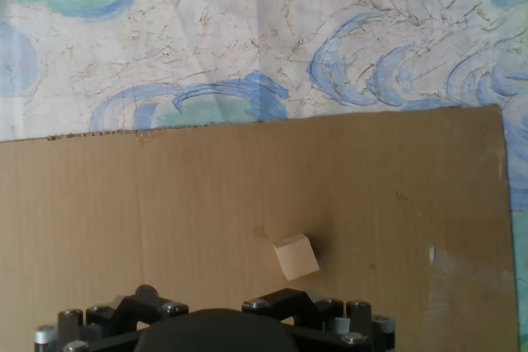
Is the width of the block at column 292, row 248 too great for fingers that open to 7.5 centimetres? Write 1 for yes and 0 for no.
0

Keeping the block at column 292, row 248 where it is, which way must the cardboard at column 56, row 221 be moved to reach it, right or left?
right

